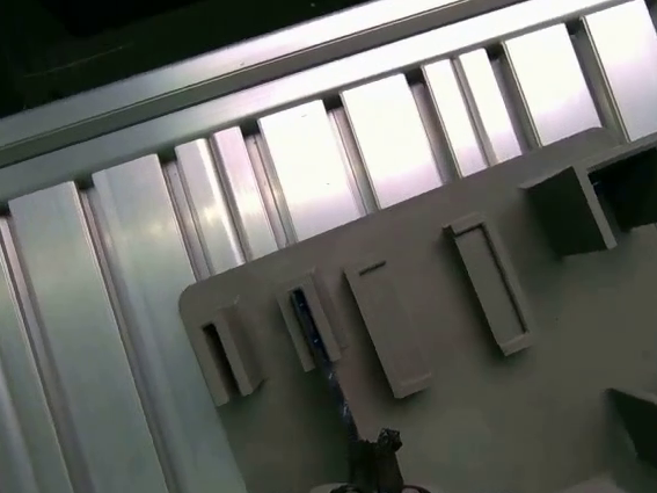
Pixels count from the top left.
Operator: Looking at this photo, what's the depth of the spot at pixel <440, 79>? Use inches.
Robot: 8.3 inches
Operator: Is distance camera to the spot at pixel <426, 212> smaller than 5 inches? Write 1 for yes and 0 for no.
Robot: 0
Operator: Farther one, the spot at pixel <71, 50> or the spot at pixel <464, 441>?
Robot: the spot at pixel <71, 50>
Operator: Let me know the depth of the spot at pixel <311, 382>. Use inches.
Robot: 7.7 inches
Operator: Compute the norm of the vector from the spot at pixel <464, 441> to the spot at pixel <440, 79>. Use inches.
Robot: 6.4 inches
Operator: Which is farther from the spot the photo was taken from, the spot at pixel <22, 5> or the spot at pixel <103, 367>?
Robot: the spot at pixel <22, 5>
